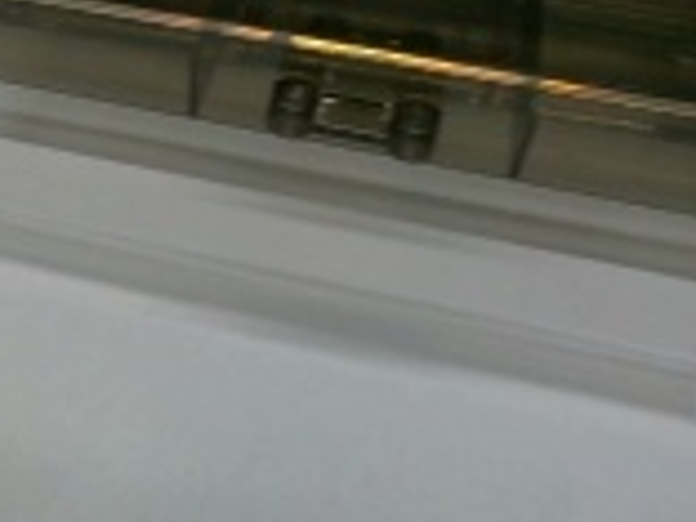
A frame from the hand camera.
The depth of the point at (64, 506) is 19.0 cm.
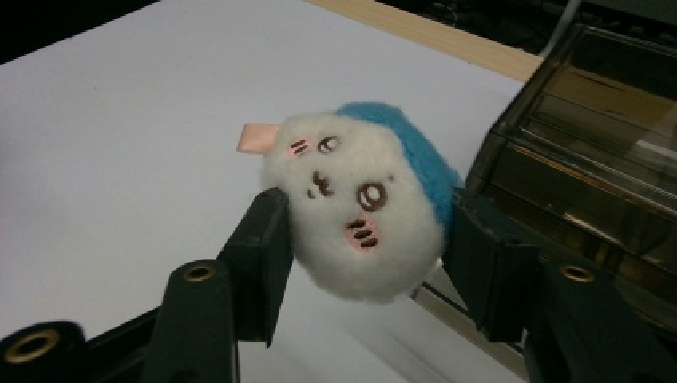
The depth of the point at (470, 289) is 7.5 cm.
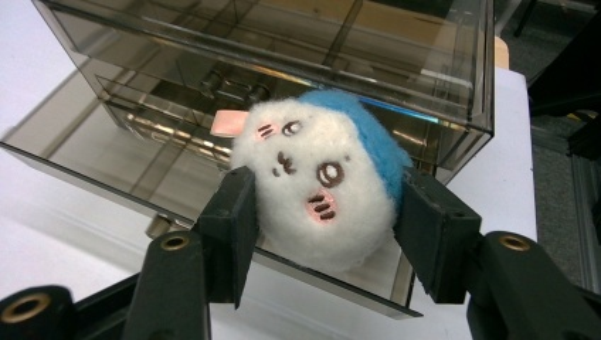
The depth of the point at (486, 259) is 6.2 cm.
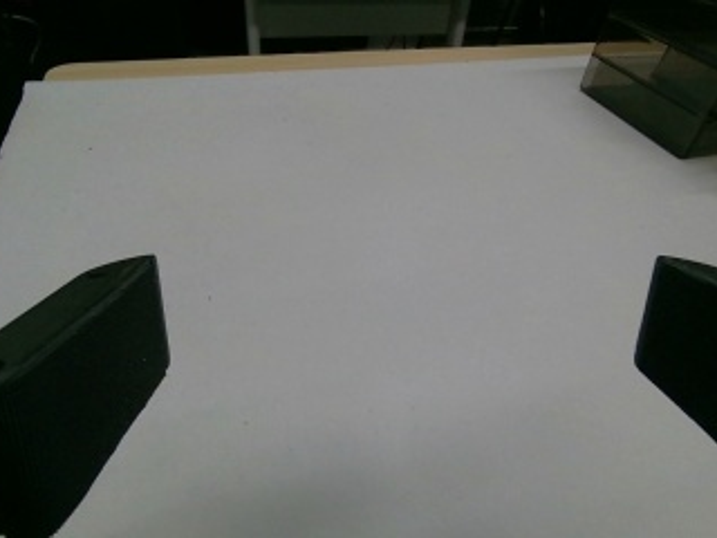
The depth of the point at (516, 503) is 17.8 cm.
